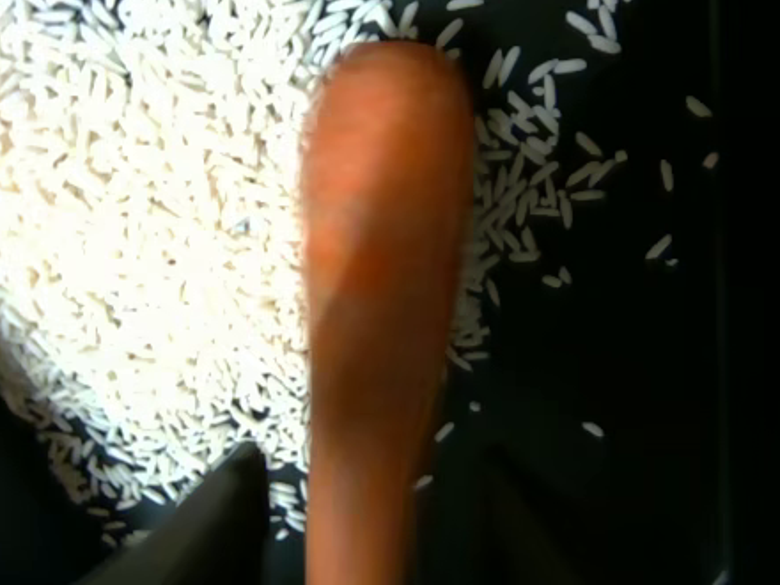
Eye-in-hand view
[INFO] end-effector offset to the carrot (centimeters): right by 0.5, up by 4.7 and forward by 2.2
